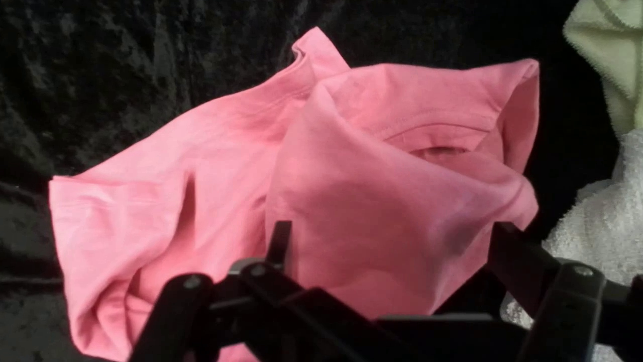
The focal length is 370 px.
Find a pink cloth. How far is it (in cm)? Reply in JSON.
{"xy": [373, 152], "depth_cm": 15.4}
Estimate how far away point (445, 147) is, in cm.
20.2
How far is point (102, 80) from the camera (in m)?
0.250
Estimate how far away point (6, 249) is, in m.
0.239
